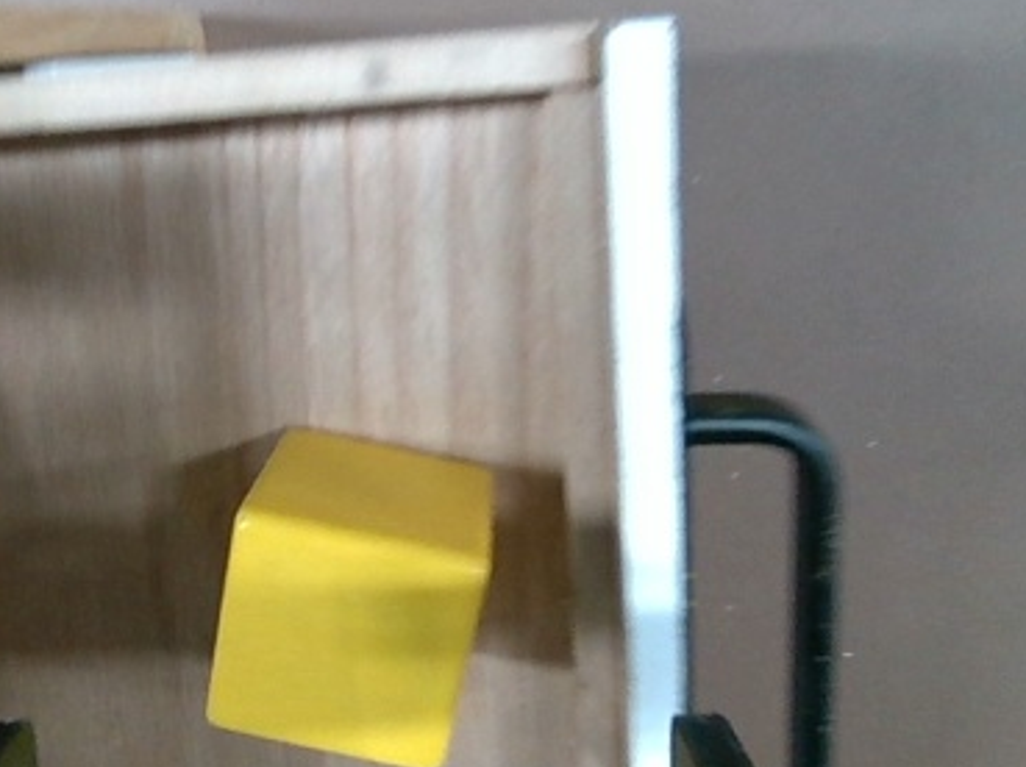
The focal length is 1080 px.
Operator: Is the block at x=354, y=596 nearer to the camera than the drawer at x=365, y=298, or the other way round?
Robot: the block
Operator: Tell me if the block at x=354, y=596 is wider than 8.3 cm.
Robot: no
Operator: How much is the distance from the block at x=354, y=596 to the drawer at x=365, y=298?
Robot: about 6.5 cm
